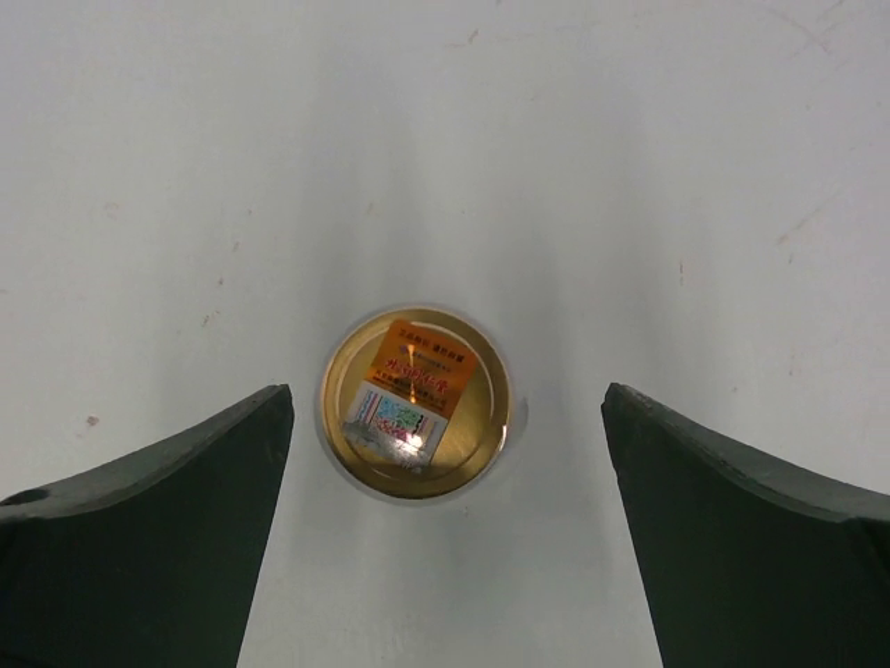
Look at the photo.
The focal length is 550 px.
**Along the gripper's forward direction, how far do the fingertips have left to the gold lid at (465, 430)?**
The gold lid at (465, 430): 0.009 m.

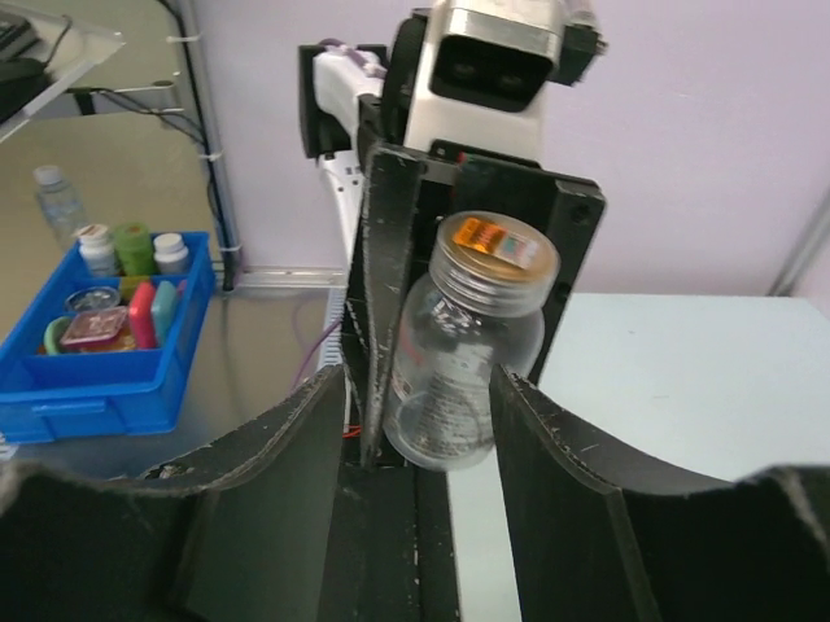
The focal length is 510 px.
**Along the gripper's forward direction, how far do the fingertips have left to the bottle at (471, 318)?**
The bottle at (471, 318): 0.020 m.

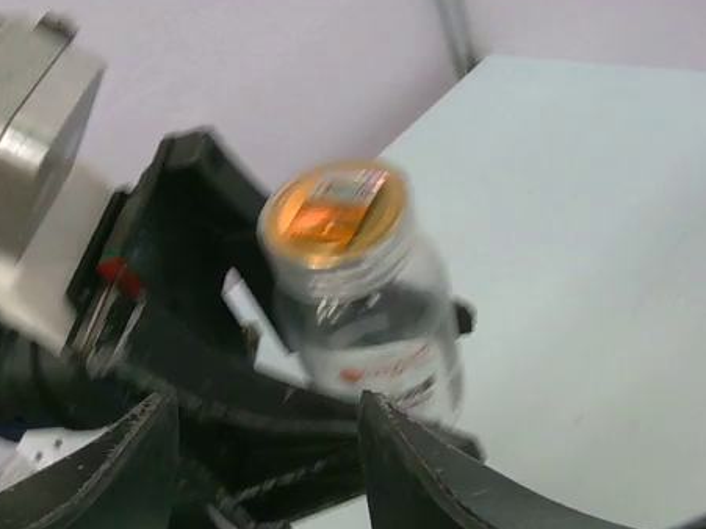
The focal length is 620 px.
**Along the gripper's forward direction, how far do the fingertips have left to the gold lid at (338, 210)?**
The gold lid at (338, 210): 0.043 m.

